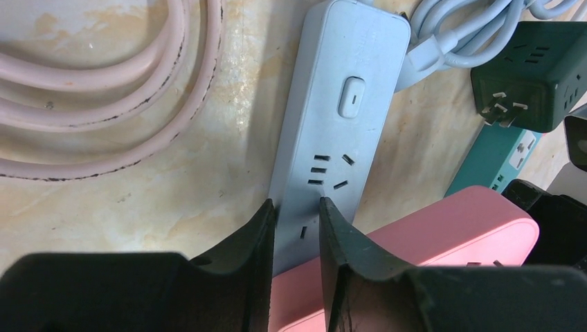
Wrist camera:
How far is it, along the gripper's heading, from the fingertips to the dark green cube adapter at x=531, y=82? Roughly is fine. Answer: approx. 9 cm
From the jaws, how far left or right is the pink socket block at x=471, y=228? Roughly is fine. Answer: 8 cm to the right
Going 4.3 cm along the direction the fingers point: short of the teal power strip at x=504, y=145 still? Answer yes or no. Answer: yes
From the jaws, how far left or right is the teal power strip at x=504, y=145? Roughly is fine. Answer: 18 cm to the right
How far from the camera would you say the pink socket block at x=471, y=228 is? Roughly is fine. Answer: approx. 13 cm
Figure out whether the dark green cube adapter at x=531, y=82 lies left or right of the hand. Answer: right
